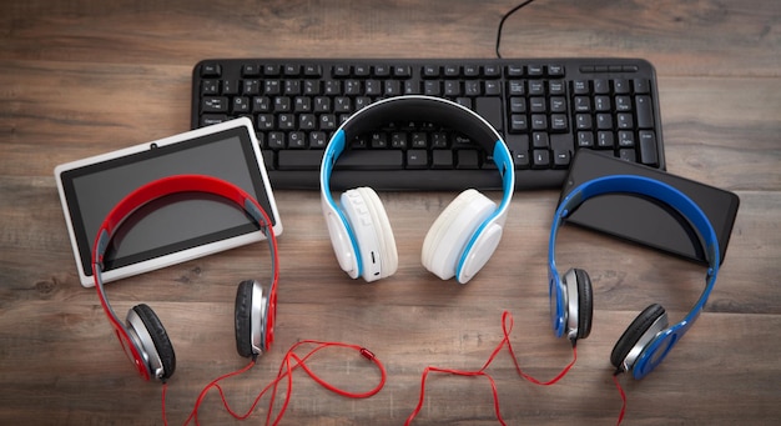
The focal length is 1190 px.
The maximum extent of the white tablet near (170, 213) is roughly 192 mm.
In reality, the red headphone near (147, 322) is 158 mm wide.
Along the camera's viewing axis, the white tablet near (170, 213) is 1118 mm out.
